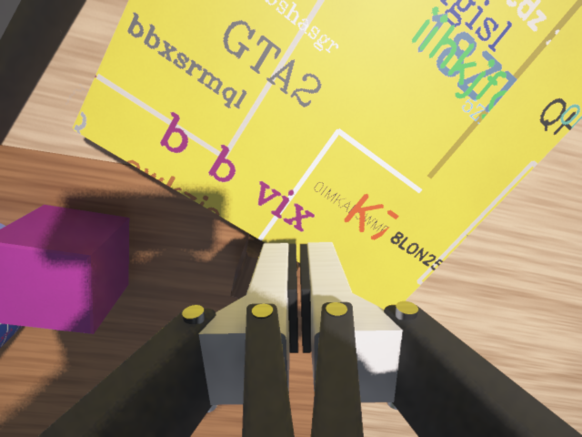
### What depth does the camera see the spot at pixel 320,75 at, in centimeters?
11.7 centimeters

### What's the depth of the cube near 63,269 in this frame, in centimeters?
12.2 centimeters

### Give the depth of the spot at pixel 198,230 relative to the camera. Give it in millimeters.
159 millimeters

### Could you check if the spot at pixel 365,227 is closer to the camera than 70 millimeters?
no

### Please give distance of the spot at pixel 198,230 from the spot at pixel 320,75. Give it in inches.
3.5 inches

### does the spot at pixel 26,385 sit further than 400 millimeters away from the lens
no

